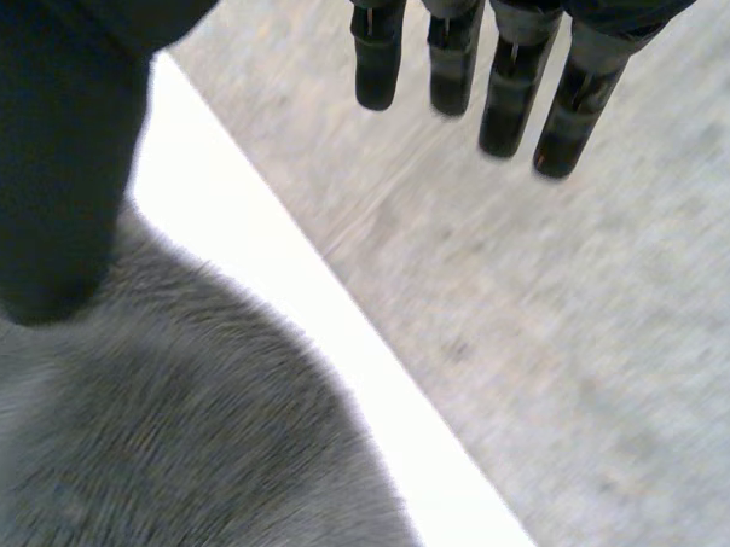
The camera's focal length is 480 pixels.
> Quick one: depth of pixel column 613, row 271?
It's about 48.6 cm away.
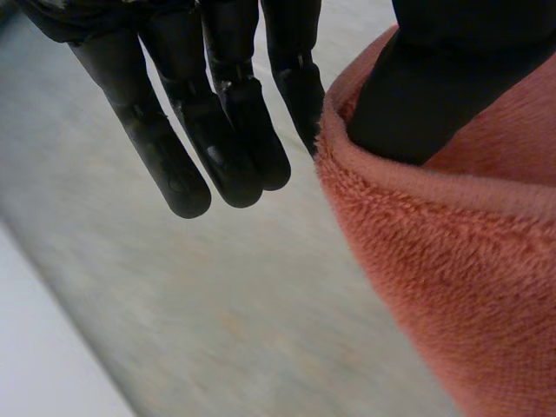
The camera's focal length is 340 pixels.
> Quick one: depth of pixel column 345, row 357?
It's about 54.0 cm away.
